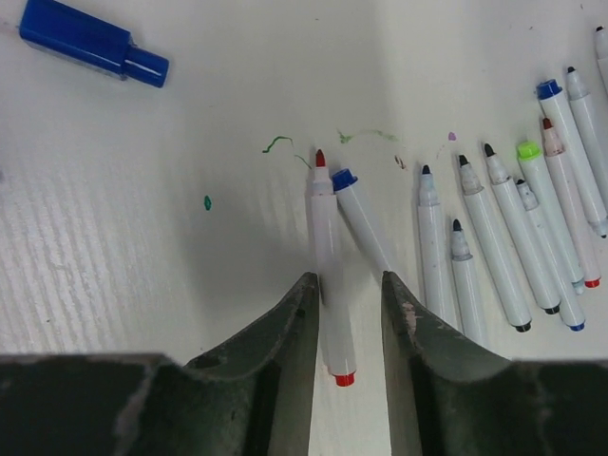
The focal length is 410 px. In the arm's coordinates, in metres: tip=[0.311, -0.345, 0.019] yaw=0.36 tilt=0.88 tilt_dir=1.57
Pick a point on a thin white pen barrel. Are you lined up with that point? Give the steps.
Thin white pen barrel: pixel (335, 320)
Spot straight below the gripper: (345, 278)
Offset right in the picture ≈ -0.005 m
Offset up in the picture ≈ -0.016 m
Picture right, in the arm's axes = (cos(yaw), sin(yaw)) = (cos(0.36), sin(0.36)) = (0.936, 0.352)
Picture up, in the arm's axes = (-sin(yaw), cos(yaw)) = (-0.352, 0.936)
Move = offset right × picture right + offset up × picture up = -0.005 × (0.936, 0.352) + (-0.016) × (-0.352, 0.936) = (0.001, -0.017) m
Target = tip + move = (0.311, -0.345) + (0.001, -0.017) = (0.312, -0.362) m
Length of the move = √(0.001² + (-0.017)²) = 0.017 m
Lined up (within 0.02 m)? 0.017 < 0.02, so yes
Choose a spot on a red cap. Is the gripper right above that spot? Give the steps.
Red cap: pixel (344, 380)
Spot straight below the gripper: (345, 278)
Offset right in the picture ≈ -0.001 m
Offset up in the picture ≈ -0.040 m
Picture right, in the arm's axes = (cos(yaw), sin(yaw)) = (cos(0.36), sin(0.36)) = (0.936, 0.352)
Picture up, in the arm's axes = (-sin(yaw), cos(yaw)) = (-0.352, 0.936)
Move = offset right × picture right + offset up × picture up = -0.001 × (0.936, 0.352) + (-0.040) × (-0.352, 0.936) = (0.013, -0.038) m
Target = tip + move = (0.311, -0.345) + (0.013, -0.038) = (0.324, -0.383) m
Length of the move = √(0.013² + (-0.038)²) = 0.040 m
Lined up (within 0.02 m)? 0.040 ≥ 0.02, so no
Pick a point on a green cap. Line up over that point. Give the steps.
Green cap: pixel (528, 149)
Spot straight below the gripper: (345, 278)
Offset right in the picture ≈ 0.084 m
Offset up in the picture ≈ 0.050 m
Picture right, in the arm's axes = (cos(yaw), sin(yaw)) = (cos(0.36), sin(0.36)) = (0.936, 0.352)
Picture up, in the arm's axes = (-sin(yaw), cos(yaw)) = (-0.352, 0.936)
Move = offset right × picture right + offset up × picture up = 0.084 × (0.936, 0.352) + 0.050 × (-0.352, 0.936) = (0.061, 0.076) m
Target = tip + move = (0.311, -0.345) + (0.061, 0.076) = (0.372, -0.269) m
Length of the move = √(0.061² + 0.076²) = 0.097 m
Lined up to begin with (within 0.02 m)? 0.097 ≥ 0.02, so no
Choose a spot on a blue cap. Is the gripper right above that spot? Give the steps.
Blue cap: pixel (548, 89)
Spot straight below the gripper: (345, 278)
Offset right in the picture ≈ 0.094 m
Offset up in the picture ≈ 0.076 m
Picture right, in the arm's axes = (cos(yaw), sin(yaw)) = (cos(0.36), sin(0.36)) = (0.936, 0.352)
Picture up, in the arm's axes = (-sin(yaw), cos(yaw)) = (-0.352, 0.936)
Move = offset right × picture right + offset up × picture up = 0.094 × (0.936, 0.352) + 0.076 × (-0.352, 0.936) = (0.061, 0.104) m
Target = tip + move = (0.311, -0.345) + (0.061, 0.104) = (0.372, -0.241) m
Length of the move = √(0.061² + 0.104²) = 0.121 m
Lined up (within 0.02 m)? 0.121 ≥ 0.02, so no
